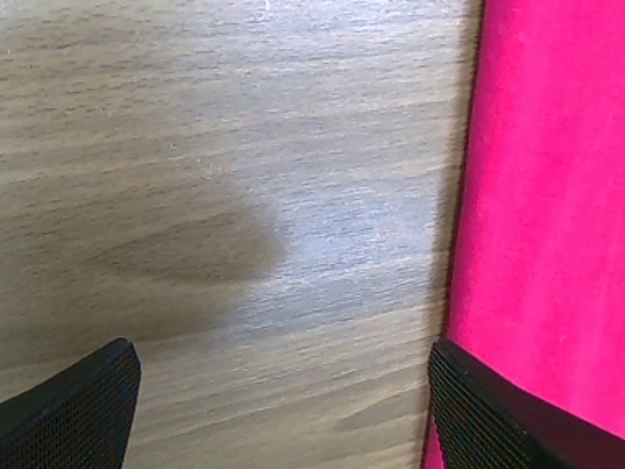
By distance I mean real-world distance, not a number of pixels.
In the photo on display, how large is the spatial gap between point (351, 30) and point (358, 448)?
5.25 inches

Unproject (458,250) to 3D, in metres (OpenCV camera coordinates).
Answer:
(0.048, 0.005, 0.211)

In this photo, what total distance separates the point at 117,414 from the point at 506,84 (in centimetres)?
14.7

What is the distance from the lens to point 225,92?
0.556 ft

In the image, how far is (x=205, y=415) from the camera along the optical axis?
188mm

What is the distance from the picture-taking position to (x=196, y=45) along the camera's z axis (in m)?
0.164

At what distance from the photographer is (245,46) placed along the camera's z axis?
16.9 cm

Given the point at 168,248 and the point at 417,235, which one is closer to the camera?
the point at 168,248

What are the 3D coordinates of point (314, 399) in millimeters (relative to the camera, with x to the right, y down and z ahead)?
(0, 53, 202)

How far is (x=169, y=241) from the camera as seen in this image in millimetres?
172

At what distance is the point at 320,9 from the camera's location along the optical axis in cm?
17.5

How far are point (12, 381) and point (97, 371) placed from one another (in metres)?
0.057

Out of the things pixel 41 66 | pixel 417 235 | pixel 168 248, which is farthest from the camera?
pixel 417 235

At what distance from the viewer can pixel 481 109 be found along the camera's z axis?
0.201 meters

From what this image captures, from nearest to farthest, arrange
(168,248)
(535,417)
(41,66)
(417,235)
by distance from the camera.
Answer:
(535,417)
(41,66)
(168,248)
(417,235)

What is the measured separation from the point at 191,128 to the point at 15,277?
0.058 meters

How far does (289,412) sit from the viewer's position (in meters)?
0.200

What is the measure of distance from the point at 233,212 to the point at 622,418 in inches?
7.70

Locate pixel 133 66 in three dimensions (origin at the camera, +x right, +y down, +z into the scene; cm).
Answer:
(-4.4, -4.1, 15.9)

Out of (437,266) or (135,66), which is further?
(437,266)

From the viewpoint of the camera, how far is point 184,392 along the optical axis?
0.184 metres

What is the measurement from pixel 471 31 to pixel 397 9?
26mm
